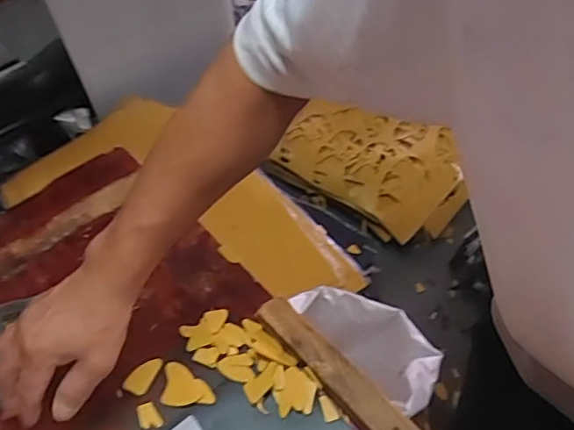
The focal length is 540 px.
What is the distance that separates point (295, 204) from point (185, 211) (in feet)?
3.14

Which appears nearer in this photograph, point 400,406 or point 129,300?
point 129,300

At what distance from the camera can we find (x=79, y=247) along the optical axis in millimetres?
651

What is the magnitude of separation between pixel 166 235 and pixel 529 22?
31.9 cm

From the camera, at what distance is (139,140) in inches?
67.17

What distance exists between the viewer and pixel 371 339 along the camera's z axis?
1059mm

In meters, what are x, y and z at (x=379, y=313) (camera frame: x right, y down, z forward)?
(0.186, 0.199, 1.079)

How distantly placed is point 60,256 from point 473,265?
108.5cm

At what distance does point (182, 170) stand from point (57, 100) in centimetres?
173.3

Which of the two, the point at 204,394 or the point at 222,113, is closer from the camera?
the point at 222,113

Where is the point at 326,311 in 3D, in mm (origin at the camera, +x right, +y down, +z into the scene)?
(77, 191, 1057)

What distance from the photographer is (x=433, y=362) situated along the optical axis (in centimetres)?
98.4

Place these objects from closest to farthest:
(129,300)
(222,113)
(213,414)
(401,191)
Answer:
(222,113) → (129,300) → (213,414) → (401,191)

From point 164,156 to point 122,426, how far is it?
268 mm

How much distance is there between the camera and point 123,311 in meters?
0.46

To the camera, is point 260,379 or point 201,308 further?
point 201,308

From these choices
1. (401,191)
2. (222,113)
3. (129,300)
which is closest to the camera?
(222,113)

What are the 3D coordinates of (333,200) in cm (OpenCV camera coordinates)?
(14.5, -4.5, 165.5)

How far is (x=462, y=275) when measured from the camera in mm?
1448

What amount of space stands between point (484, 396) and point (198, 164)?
0.86 meters

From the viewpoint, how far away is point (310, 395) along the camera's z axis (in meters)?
0.51

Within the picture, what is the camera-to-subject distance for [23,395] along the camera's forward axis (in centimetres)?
44.7

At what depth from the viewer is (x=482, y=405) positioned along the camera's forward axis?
1.03 meters
